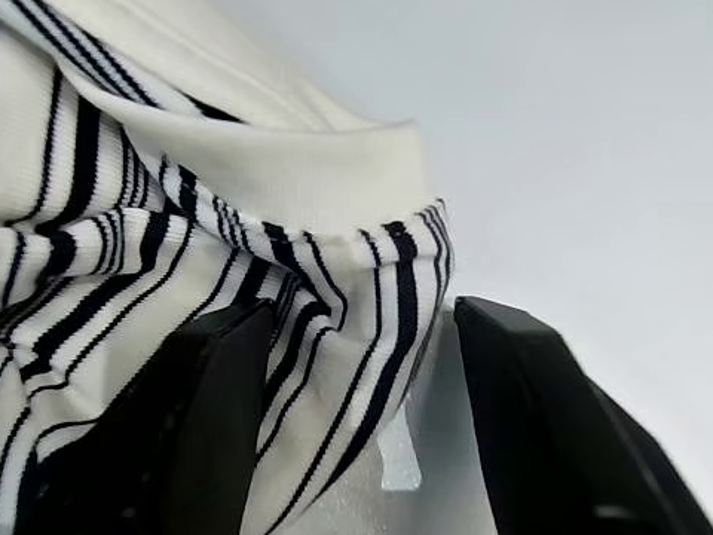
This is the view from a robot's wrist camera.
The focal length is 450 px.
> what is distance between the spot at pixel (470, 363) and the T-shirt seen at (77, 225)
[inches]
3.4 in
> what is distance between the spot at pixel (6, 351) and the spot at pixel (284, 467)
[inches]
2.6 in
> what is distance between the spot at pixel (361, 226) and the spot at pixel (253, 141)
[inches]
1.1 in
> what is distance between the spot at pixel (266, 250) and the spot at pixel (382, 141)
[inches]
1.4 in
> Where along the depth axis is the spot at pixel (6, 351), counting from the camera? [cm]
10.0 cm
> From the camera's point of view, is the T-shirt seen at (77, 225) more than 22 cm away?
no
